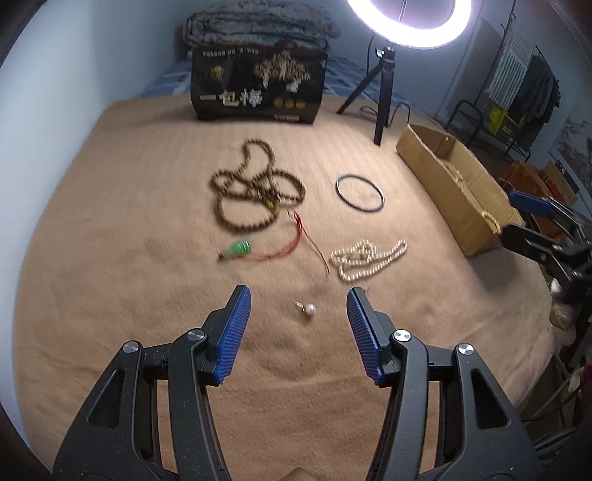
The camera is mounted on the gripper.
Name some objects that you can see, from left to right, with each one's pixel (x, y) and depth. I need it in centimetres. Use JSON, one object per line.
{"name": "green pendant", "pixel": [242, 247], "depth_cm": 21.6}
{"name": "brown bead necklace", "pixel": [261, 188], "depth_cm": 26.6}
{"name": "black gift box", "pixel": [273, 83], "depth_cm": 32.9}
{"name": "white pearl necklace", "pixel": [364, 253], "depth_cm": 23.8}
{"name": "black tripod", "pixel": [385, 67], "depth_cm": 32.5}
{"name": "cardboard box", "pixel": [473, 205], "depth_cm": 23.2}

